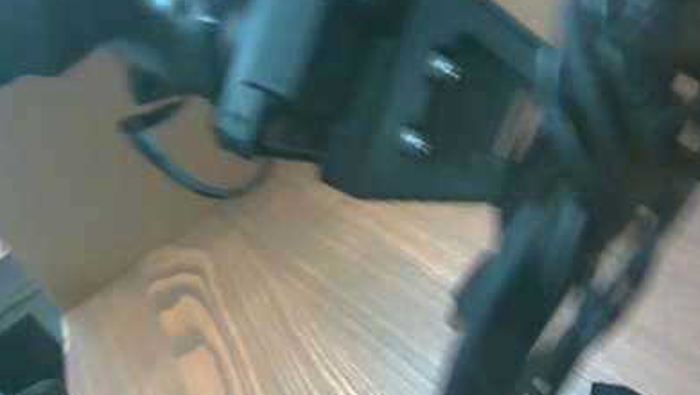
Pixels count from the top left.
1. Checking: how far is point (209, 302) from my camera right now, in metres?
Depth: 0.750 metres.
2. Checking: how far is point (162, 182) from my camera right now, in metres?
Depth: 0.943 metres.
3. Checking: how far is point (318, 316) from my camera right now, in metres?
Depth: 0.625 metres.
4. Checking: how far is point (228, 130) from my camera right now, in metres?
Depth: 0.151 metres.
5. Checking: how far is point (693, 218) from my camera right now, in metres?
Depth: 0.502 metres.
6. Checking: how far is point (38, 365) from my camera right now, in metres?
Depth: 2.248 metres.
